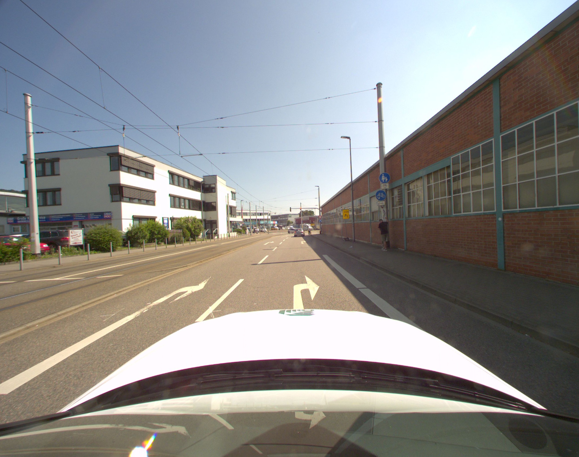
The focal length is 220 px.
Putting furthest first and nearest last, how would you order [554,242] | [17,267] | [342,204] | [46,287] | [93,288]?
[342,204] → [17,267] → [46,287] → [93,288] → [554,242]

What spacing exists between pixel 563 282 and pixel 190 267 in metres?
11.1

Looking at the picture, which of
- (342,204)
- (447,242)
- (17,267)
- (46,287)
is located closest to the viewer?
(46,287)

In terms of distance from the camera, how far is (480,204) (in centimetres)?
721

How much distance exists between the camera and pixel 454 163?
7.40 meters

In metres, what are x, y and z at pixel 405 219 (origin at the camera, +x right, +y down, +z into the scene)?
(5.47, -0.40, 10.59)

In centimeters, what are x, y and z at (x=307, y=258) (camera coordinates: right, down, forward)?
(71, 156, 1091)

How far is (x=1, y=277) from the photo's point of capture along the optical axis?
8.21m

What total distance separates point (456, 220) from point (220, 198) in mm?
40899

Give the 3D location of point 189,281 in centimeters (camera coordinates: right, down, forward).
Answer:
(-319, 164, 666)

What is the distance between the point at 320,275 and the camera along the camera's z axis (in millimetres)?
6961

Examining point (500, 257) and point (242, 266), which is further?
point (242, 266)

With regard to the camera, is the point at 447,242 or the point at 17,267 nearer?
the point at 447,242

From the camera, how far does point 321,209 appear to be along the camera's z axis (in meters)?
45.4

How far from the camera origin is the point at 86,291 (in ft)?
18.2

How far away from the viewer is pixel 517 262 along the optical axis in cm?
535

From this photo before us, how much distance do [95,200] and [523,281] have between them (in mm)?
34186

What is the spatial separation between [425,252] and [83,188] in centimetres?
3392

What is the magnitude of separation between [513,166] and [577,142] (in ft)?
6.88

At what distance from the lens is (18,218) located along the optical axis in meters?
25.8

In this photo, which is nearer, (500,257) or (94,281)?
(500,257)

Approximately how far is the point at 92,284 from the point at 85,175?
88.4ft

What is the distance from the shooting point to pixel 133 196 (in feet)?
83.9
